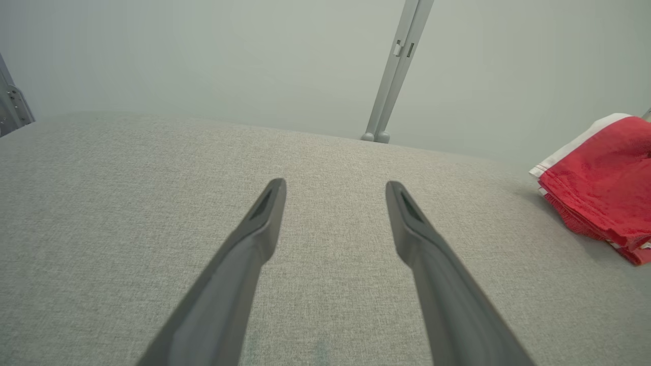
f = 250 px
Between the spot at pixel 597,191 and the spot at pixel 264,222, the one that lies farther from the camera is the spot at pixel 597,191.
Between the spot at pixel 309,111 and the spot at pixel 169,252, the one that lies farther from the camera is the spot at pixel 309,111.
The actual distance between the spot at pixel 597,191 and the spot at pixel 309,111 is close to 23.3 inches.
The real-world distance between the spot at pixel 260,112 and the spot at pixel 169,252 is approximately 21.3 inches.
